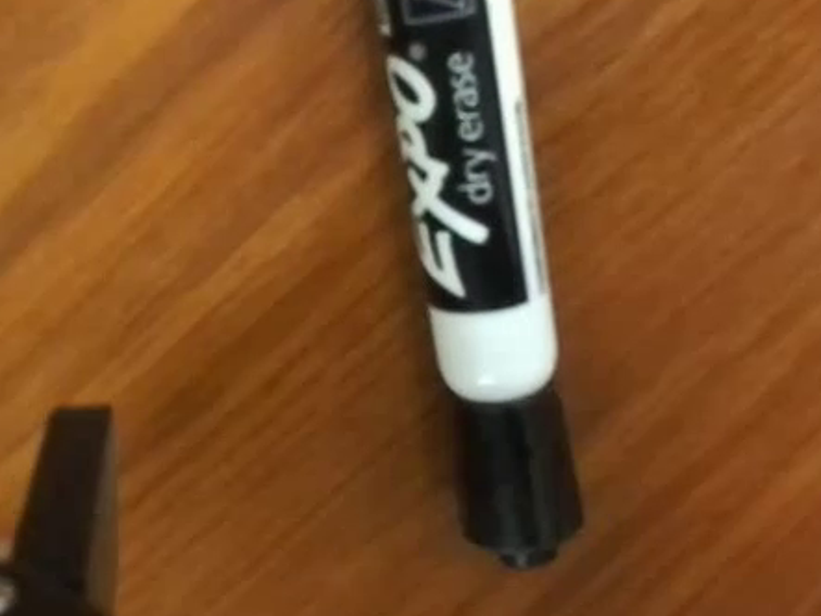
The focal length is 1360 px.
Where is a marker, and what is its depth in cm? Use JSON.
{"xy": [449, 67], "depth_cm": 18.7}
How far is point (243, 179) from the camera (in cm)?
20.2
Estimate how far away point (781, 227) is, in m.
0.211
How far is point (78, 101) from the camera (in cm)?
19.6
